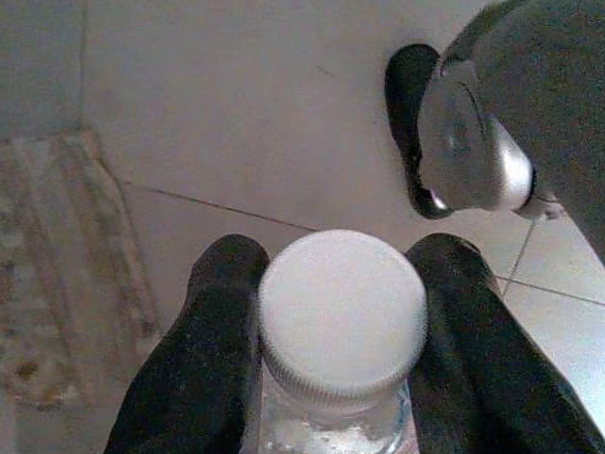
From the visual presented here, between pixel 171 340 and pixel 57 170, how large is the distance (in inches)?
24.73

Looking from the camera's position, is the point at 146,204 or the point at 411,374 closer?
the point at 411,374

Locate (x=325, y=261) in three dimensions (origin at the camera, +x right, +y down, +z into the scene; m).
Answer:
(0.004, 0.006, 0.083)

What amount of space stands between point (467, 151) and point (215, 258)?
0.617 ft

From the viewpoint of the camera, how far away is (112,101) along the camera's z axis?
59.5cm

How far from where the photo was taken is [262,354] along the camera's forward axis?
79 mm

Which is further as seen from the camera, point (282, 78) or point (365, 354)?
point (282, 78)

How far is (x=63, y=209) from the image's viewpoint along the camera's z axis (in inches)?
25.10

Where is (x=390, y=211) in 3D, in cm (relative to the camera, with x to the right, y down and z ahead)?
(10.5, -1.9, 59.8)

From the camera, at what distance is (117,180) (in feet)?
2.056

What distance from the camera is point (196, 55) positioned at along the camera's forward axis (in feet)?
1.864

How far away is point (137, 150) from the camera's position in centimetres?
61.0

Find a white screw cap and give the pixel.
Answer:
[342, 315]

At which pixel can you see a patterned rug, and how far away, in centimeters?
(36, 256), 66.6 centimeters

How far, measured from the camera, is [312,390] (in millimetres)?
74

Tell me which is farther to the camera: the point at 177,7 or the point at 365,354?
the point at 177,7

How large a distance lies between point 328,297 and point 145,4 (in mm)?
571

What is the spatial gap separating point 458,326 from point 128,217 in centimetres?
62.3

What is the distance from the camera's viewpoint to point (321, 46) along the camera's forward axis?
1.799 feet
